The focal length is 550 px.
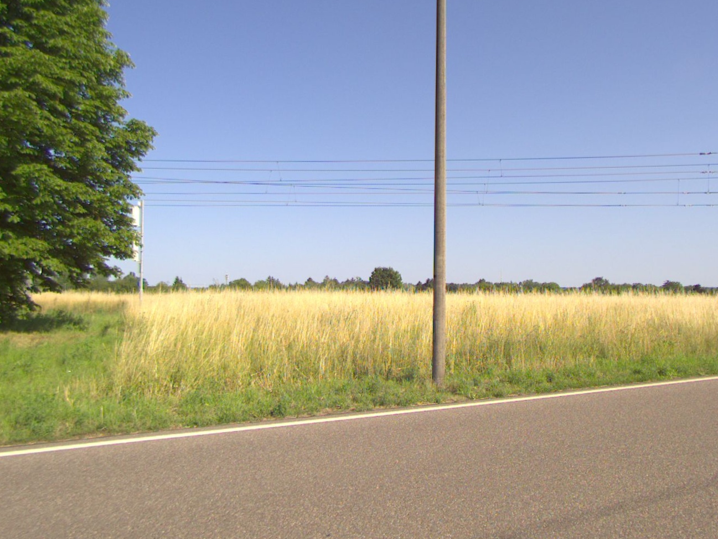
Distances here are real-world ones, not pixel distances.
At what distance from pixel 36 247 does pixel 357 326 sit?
6.92m

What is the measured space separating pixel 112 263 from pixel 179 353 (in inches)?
258

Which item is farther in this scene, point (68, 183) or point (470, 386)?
point (68, 183)

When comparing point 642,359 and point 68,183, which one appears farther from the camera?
point 68,183

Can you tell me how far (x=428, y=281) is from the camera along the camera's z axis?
27.7 feet

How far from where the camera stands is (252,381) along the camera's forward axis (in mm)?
8304

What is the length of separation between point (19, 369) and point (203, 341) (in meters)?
2.88

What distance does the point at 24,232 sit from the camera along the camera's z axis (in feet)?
43.8

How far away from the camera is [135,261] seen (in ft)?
74.1

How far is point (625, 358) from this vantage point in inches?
409

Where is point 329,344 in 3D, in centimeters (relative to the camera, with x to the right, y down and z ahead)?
(-56, 137, 1024)

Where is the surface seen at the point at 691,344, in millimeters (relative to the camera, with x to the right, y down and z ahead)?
(7692, 1662, 12480)

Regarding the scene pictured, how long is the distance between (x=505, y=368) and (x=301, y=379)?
3609 mm

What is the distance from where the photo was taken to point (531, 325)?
477 inches

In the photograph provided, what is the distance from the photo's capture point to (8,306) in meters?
13.0

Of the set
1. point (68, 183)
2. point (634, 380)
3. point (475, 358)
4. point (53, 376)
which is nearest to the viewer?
point (53, 376)

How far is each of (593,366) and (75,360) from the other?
908 centimetres

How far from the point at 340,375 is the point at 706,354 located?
7847 millimetres

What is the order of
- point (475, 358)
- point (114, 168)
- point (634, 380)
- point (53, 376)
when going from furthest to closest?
1. point (114, 168)
2. point (475, 358)
3. point (634, 380)
4. point (53, 376)

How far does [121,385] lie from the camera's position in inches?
288

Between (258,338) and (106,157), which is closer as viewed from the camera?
(258,338)

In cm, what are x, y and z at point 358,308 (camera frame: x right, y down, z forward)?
(-1, 88, 1251)

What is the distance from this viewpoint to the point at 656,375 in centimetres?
910
